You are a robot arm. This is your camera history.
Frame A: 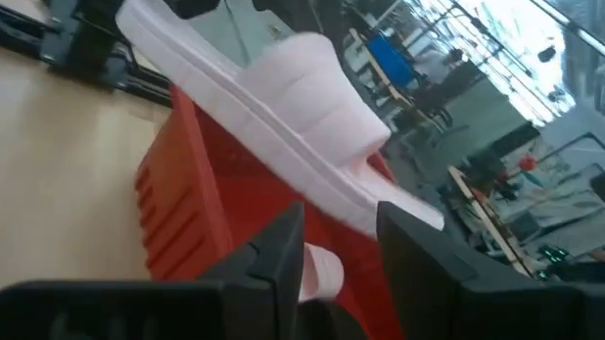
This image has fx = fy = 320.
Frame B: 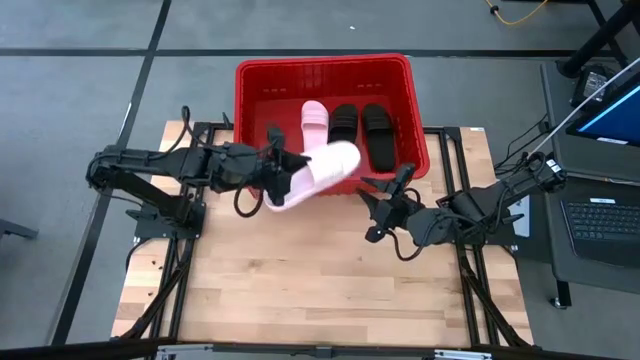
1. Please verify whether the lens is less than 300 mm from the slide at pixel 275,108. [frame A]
Yes.
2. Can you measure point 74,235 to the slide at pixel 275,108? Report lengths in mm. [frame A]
About 372 mm, straight-line.
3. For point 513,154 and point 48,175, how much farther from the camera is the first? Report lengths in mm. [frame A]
Approximately 2983 mm.
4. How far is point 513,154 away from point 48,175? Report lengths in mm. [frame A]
About 3967 mm, straight-line.
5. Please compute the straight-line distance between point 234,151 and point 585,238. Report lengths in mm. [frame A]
3605 mm
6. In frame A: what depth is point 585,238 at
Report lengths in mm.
Roughly 2875 mm.
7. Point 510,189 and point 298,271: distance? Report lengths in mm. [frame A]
~3890 mm
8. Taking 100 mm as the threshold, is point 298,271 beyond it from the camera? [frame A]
No.
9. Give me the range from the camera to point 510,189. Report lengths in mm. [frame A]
It's roughly 3302 mm from the lens.
